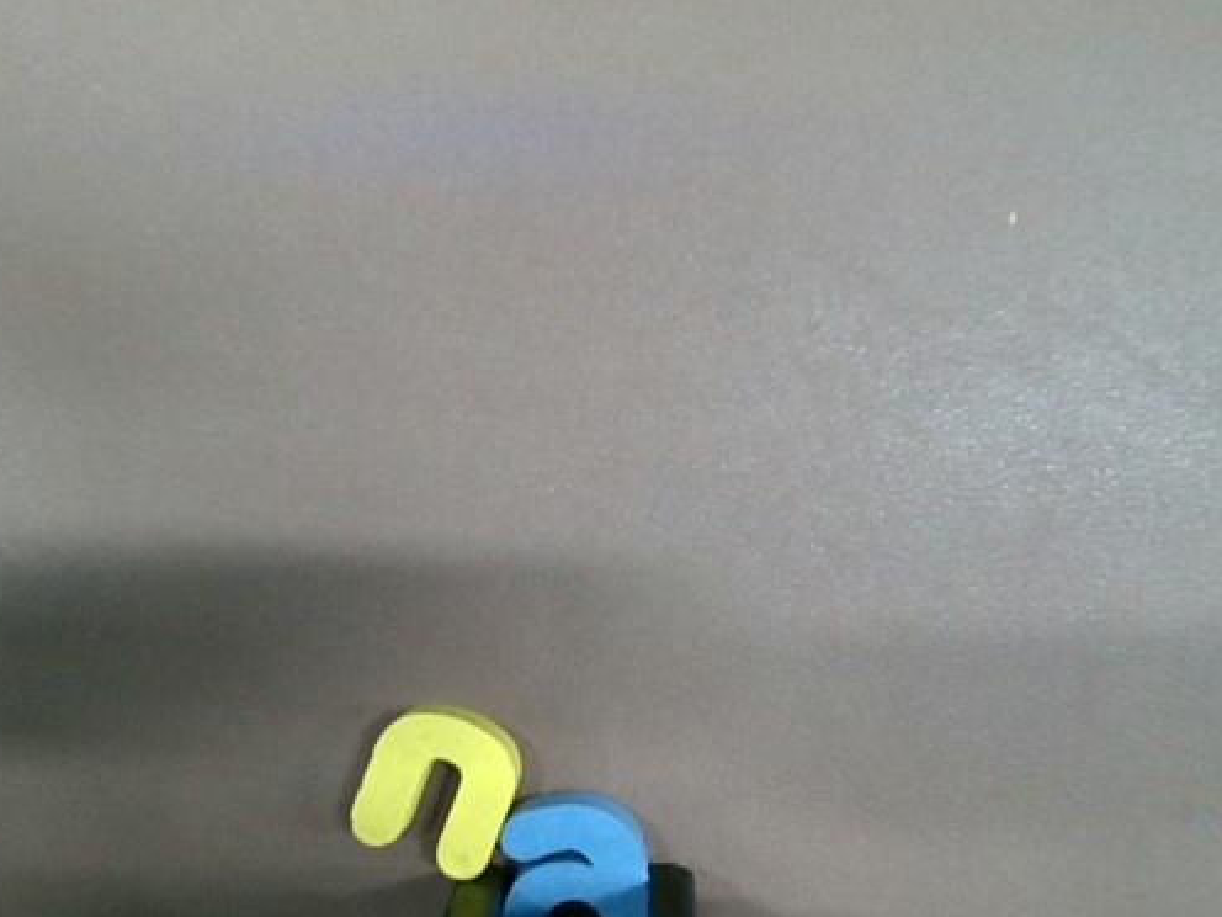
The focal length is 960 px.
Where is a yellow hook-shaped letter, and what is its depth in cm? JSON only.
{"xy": [427, 738], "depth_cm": 15.0}
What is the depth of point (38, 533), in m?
0.157
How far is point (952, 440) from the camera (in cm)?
15.5
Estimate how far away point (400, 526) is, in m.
0.156
